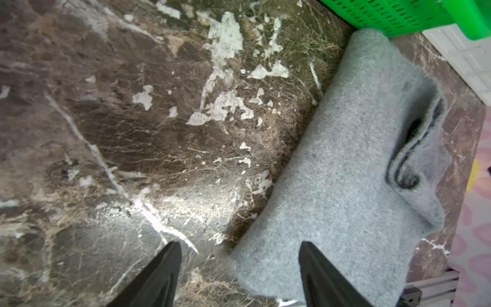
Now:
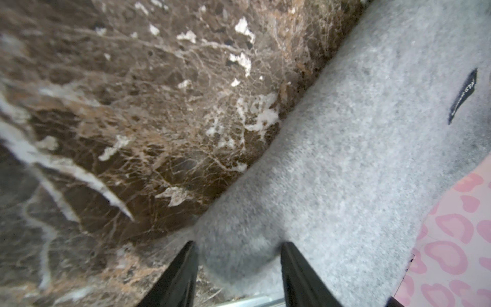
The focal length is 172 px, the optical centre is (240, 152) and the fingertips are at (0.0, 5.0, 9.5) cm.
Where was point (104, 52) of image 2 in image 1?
[185, 178]
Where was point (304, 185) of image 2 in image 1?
[286, 225]
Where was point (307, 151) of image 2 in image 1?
[285, 207]
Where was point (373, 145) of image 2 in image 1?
[331, 194]
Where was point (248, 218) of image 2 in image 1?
[258, 247]
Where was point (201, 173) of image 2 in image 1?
[231, 223]
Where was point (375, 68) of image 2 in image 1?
[320, 152]
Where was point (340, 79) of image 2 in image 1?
[300, 161]
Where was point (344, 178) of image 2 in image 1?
[313, 217]
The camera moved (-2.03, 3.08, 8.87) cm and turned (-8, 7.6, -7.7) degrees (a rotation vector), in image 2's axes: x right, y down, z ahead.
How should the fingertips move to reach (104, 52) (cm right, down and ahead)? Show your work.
Match in image 1: (185, 178)
Lens distortion: small, but non-square pixels can throw off triangulation
Depth ≈ 7.2 cm
Right of the camera ≈ -5.7 cm
Down from the camera ≈ -3.9 cm
Offset = (right, down, depth) − fingertips = (-5.7, -3.9, 7.2) − (0.0, 5.0, 9.5) = (-5.7, -8.9, -2.3) cm
Between the fingers? no
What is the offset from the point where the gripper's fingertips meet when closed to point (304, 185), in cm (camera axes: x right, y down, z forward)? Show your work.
Match in image 1: (286, 225)
Lens distortion: small
With the camera's turn undone = (286, 225) rotated by (8, -7.6, 7.7) degrees = (253, 200)
Disparity in x = 253 − 304 = -51 px
Pixels from centre = 253 − 240 = 13 px
Depth = (focal length × move right − pixels from centre × move ahead) ÷ disparity = (172 × (-2.03) − 13 × 8.87) ÷ (-51) = (-349.16 − 115.31) ÷ (-51) = -464.47 ÷ (-51) = 9.1 cm
Right of the camera = (x − centre x) × depth ÷ focal length = (304 − 240) × 9.1 ÷ 172 = 3.4 cm
Down from the camera = (y − centre y) × depth ÷ focal length = (185 − 152) × 9.1 ÷ 172 = 1.7 cm
Offset = (right, down, depth) − fingertips = (3.4, 1.7, 9.1) − (0.0, 5.0, 9.5) = (3.4, -3.3, -0.4) cm
Between the fingers? no
